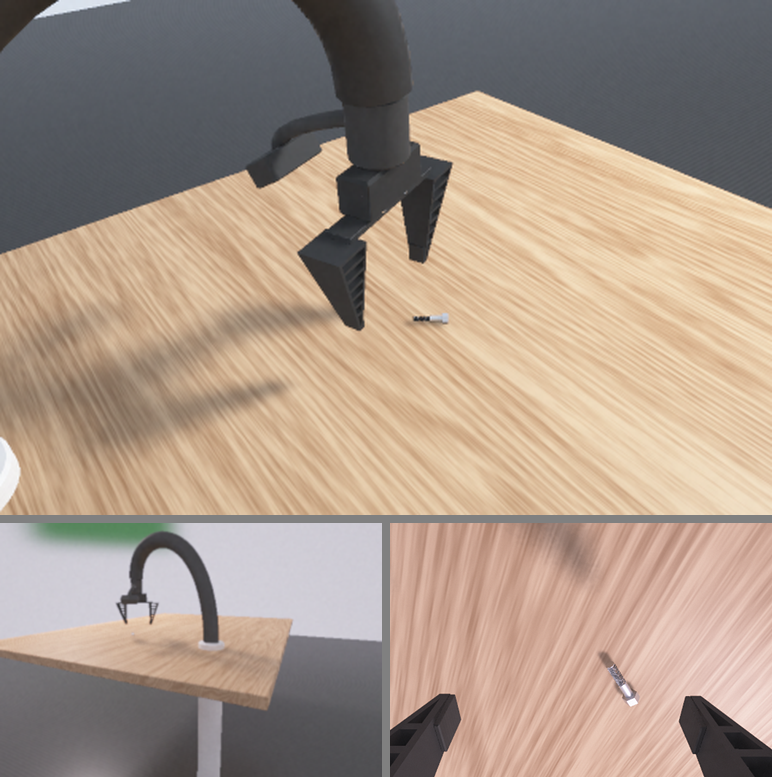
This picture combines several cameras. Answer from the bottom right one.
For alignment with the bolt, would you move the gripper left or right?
right
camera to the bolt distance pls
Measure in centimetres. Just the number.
18.7
